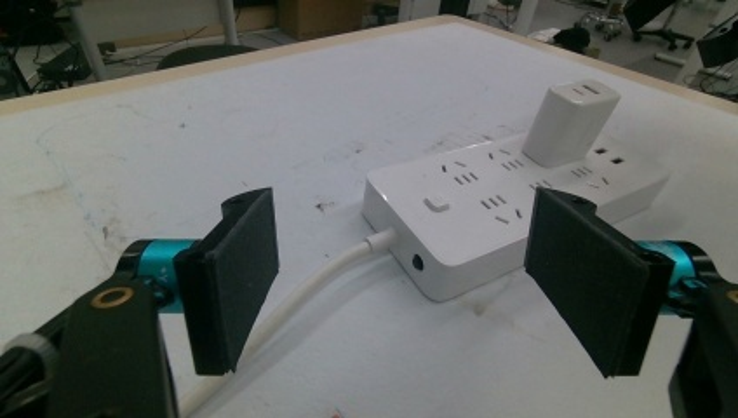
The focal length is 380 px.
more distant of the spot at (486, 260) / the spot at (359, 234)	spot at (359, 234)
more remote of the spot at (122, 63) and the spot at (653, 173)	spot at (122, 63)
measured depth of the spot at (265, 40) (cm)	251.3
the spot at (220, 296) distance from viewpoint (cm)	7.2
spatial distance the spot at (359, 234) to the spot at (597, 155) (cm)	18.9
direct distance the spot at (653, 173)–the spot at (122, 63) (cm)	241.5
